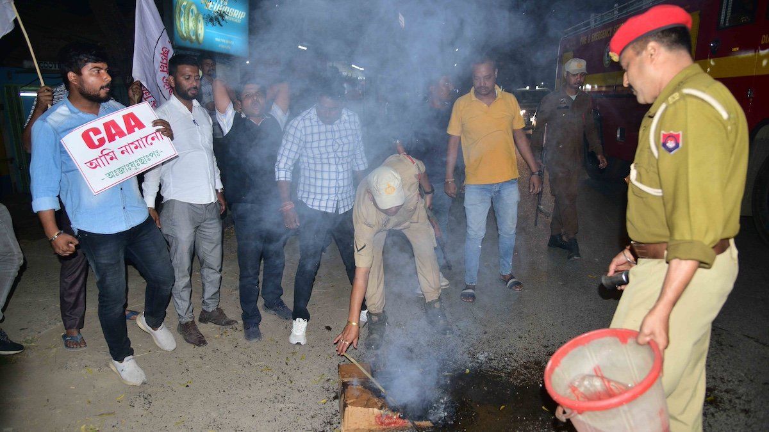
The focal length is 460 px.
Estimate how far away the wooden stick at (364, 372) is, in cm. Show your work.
Edge pixels: (344, 353), (386, 395)
True size ≈ 35.1 cm
Apparent size = √((386 - 344)² + (395 - 353)²) = 59 px
Distance from the camera = focal length · true size / apparent size = 460 · 35.1 / 59 = 273.7 cm
